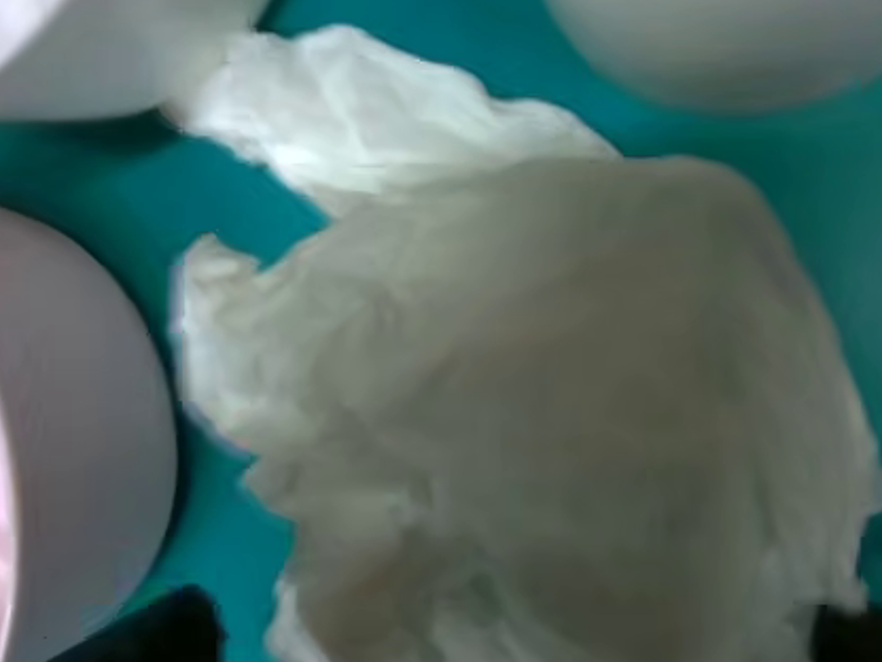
the crumpled tissue @ (x=522, y=421) distance from fingertips = 1.4 inches
